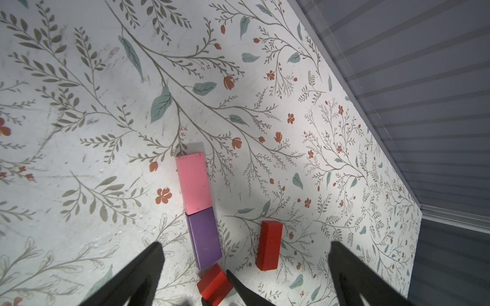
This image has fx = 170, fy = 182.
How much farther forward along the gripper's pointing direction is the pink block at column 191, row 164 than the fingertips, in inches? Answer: roughly 3.8 in
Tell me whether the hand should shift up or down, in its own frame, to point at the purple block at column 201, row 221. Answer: down
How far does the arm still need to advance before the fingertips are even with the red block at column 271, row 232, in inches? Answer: roughly 4.2 in
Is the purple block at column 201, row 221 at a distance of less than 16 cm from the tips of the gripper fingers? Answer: yes
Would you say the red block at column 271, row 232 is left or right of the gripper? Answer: right
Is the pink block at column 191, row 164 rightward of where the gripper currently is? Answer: no
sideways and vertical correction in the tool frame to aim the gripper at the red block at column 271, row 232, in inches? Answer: right by 1.5 in, then down by 4.5 in
